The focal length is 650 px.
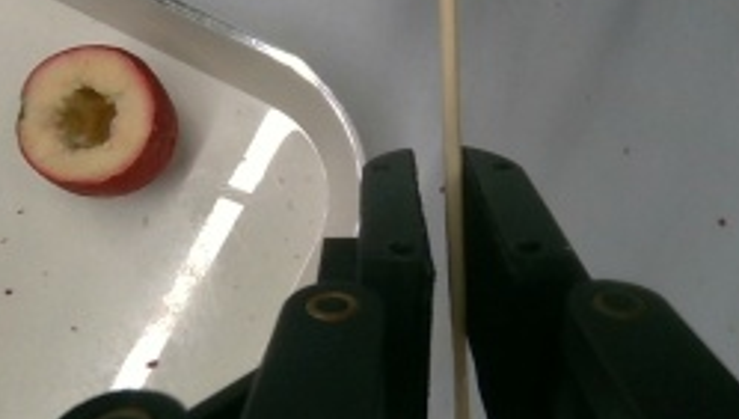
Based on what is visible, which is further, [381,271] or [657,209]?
[657,209]

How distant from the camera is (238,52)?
0.13 m

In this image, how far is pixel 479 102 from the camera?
0.459ft

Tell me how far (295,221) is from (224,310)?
0.02 m

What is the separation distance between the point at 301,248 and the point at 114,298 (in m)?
0.04

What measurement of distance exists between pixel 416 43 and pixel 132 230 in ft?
0.24

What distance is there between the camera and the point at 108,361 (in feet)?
0.45

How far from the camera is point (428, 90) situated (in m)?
0.14

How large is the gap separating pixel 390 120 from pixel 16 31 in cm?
8.5

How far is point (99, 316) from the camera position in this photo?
137mm

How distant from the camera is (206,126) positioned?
0.14 meters

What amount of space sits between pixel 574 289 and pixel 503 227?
0.01 metres

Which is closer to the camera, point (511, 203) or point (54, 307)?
point (511, 203)

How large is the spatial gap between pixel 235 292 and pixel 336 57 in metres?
0.06

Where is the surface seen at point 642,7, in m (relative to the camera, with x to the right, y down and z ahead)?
(0.061, -0.045, 0.140)

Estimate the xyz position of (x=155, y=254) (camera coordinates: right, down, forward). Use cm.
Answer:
(-4.5, 0.9, 13.7)

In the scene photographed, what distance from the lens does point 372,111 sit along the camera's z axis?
140mm

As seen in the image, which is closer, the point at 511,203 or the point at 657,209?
the point at 511,203

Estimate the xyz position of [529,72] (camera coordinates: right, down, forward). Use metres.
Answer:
(0.035, -0.030, 0.140)

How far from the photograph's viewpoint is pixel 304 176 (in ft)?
0.45

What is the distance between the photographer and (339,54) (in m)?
0.14
